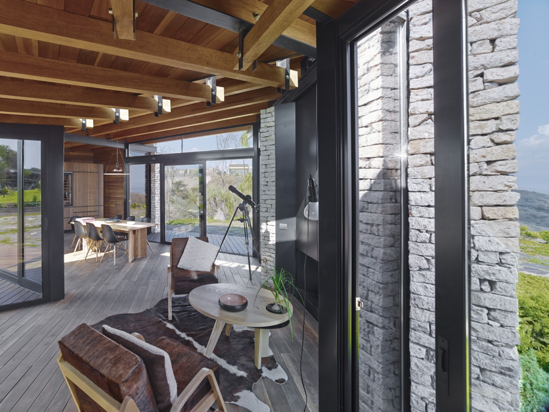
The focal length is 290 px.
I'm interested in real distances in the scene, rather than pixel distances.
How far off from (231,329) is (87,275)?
3700mm

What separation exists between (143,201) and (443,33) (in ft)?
29.6

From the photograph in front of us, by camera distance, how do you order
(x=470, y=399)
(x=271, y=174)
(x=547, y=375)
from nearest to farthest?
(x=547, y=375) → (x=470, y=399) → (x=271, y=174)

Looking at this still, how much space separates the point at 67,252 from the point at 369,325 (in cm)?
840

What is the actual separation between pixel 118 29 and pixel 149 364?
6.02 ft

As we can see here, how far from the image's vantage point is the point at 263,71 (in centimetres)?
305

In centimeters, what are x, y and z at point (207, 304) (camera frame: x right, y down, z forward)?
(-64, 94, 276)

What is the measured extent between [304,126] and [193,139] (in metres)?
4.17

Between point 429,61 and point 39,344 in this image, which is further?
point 39,344

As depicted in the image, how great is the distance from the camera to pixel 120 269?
5.94m

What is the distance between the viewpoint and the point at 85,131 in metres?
6.70

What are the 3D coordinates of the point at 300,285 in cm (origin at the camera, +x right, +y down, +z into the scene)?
(39, 118, 433)

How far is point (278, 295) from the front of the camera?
2650 millimetres

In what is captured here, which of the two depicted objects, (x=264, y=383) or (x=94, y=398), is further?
(x=264, y=383)

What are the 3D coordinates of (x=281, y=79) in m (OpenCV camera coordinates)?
(0.08, -1.41, 3.25)

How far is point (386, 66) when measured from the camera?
5.37 ft

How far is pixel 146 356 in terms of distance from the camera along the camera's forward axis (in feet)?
4.78

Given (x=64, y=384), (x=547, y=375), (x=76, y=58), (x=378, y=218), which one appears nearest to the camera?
(x=547, y=375)

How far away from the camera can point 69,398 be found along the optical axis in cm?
222

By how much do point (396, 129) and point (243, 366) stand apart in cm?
235

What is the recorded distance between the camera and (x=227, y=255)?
6953 mm

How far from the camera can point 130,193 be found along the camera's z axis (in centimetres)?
891

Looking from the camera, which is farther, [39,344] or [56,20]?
[39,344]
